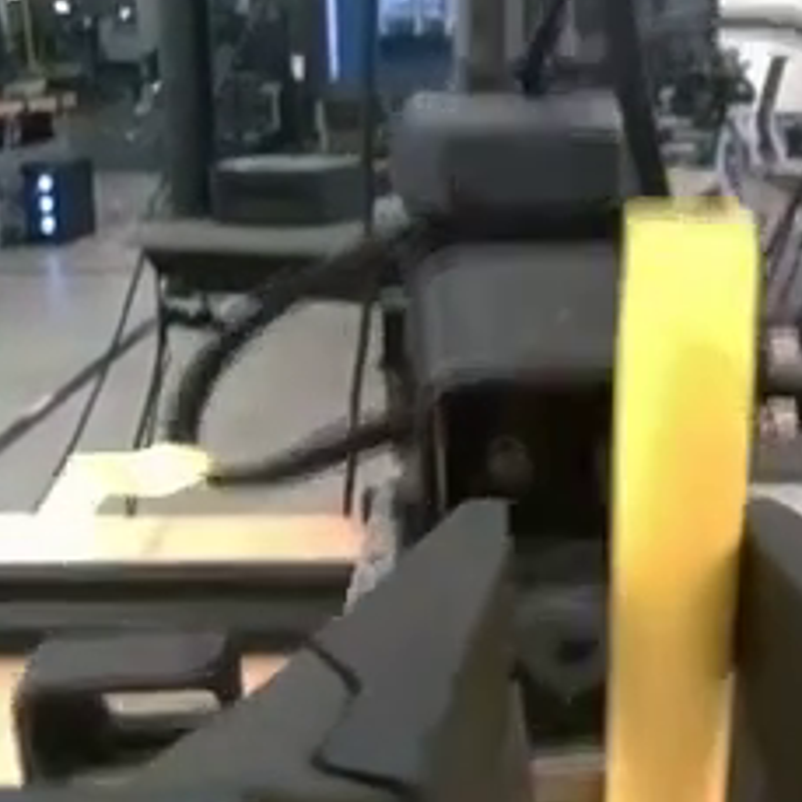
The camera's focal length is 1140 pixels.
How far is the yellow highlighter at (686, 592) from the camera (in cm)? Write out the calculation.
True size ≈ 1.1 cm
Endpoints: (612, 590), (735, 594)
Size in the image = √((735 − 612)² + (594 − 590)²) = 123 px
Distance from the camera = focal length × true size / size in the image = 1140 × 1.1 / 123 = 10.2 cm
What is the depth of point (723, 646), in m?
0.105
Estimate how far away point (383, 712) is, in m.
0.065
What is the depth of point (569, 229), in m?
0.259
